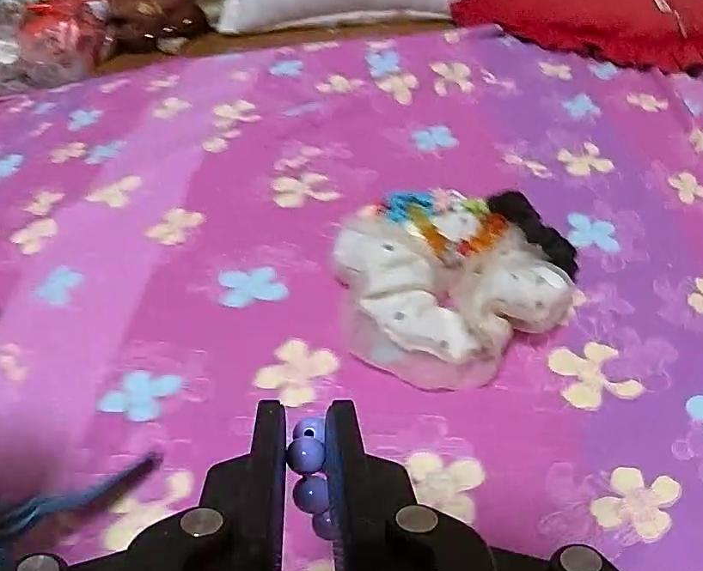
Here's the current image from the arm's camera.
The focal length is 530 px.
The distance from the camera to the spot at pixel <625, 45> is 51 cm.
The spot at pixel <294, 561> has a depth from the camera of 20 cm.
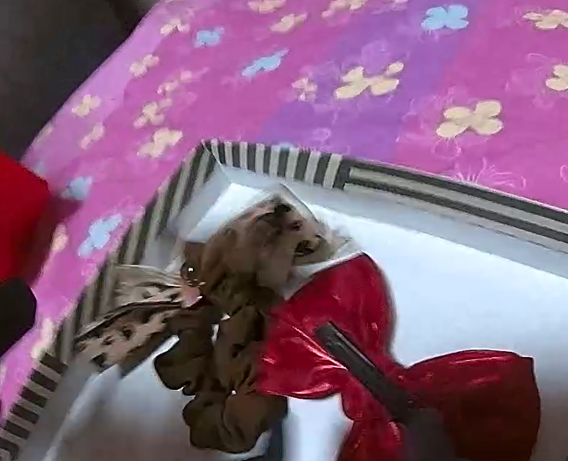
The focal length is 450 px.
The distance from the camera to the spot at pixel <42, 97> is 104 cm.
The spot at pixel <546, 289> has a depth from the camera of 15 cm.
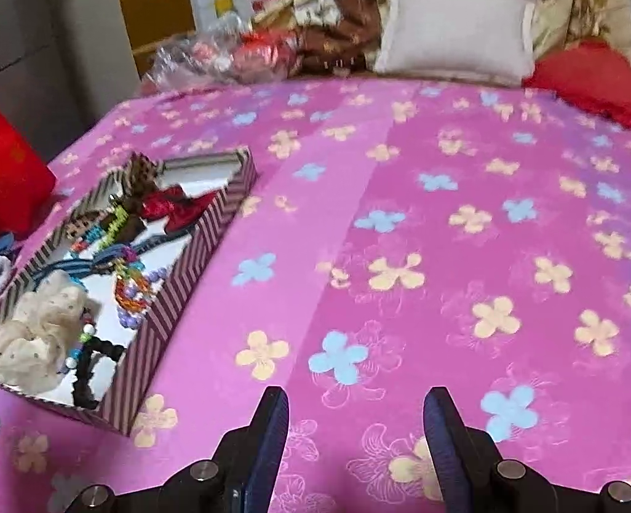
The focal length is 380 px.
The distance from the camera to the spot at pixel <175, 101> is 83 cm.
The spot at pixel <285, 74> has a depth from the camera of 86 cm.
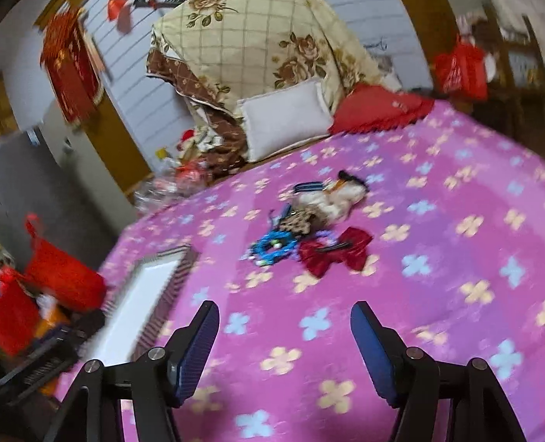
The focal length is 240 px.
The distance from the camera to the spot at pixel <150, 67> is 87 cm.
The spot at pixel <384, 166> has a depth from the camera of 48 cm.
